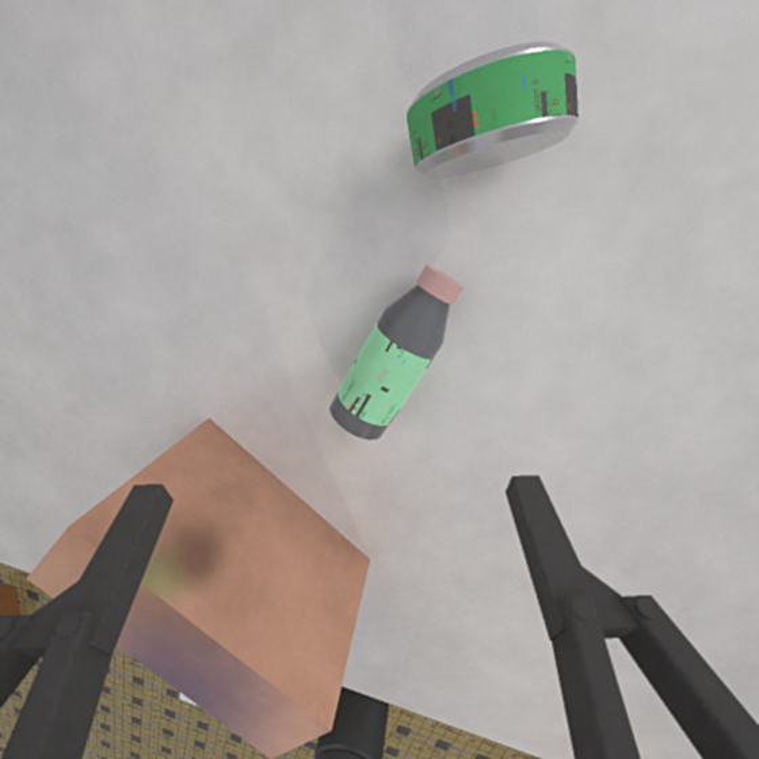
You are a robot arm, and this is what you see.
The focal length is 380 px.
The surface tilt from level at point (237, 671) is 0°.
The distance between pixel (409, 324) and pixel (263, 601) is 8.8 inches.
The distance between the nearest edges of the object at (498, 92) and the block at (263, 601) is 10.6 inches.
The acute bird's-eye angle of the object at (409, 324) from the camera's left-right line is 61°.
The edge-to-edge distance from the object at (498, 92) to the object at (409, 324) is 2.0 inches.
